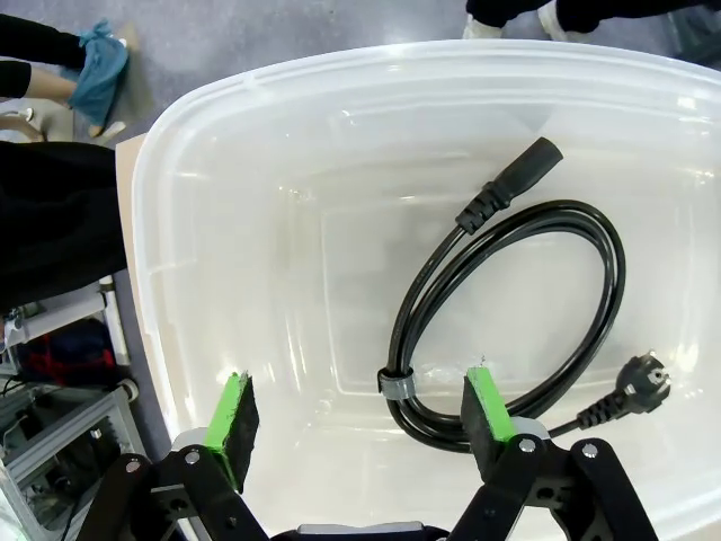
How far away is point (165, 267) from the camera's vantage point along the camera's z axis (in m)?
0.142

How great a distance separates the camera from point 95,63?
3.266 ft

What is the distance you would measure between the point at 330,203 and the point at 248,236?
5.2cm

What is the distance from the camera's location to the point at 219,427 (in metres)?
0.113

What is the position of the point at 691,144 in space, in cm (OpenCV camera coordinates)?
(18.8, -7.5, 16.7)

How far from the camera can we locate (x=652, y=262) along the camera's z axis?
0.208m

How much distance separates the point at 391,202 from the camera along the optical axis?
22.5cm

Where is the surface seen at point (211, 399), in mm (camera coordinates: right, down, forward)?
(-65, 53, 166)

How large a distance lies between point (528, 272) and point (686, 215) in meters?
0.118

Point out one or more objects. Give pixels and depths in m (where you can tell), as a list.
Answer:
- power plug (644, 386): 0.189 m
- clear plastic bin (224, 170)

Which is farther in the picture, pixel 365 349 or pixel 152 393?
pixel 152 393

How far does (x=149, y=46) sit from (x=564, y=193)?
1.456 m

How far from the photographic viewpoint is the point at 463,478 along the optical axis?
0.205 metres

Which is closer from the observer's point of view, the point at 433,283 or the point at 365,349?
the point at 433,283

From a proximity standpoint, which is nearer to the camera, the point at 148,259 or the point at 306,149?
the point at 148,259

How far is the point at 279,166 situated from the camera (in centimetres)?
20.9

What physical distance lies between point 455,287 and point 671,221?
0.493ft

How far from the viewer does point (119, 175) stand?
0.259 m
